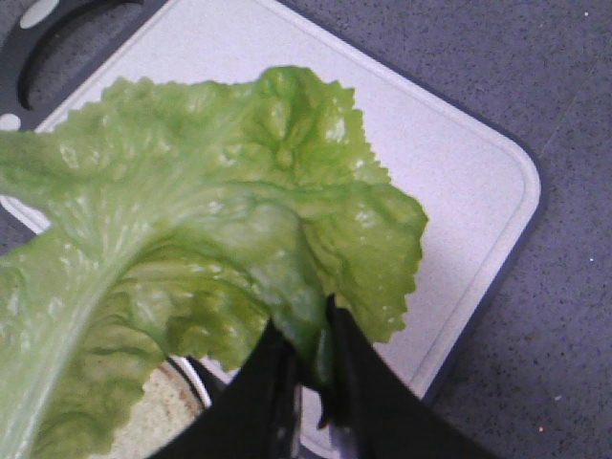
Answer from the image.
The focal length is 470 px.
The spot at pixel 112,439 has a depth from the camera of 12.1 cm.
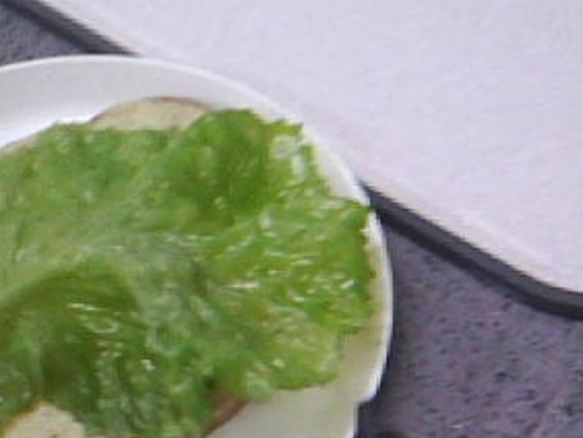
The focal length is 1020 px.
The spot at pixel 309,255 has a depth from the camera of 27.6 cm.
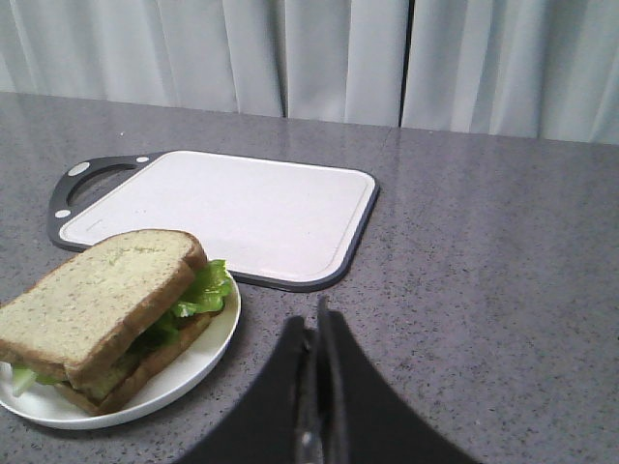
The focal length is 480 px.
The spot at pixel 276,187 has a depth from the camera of 57.8 cm.
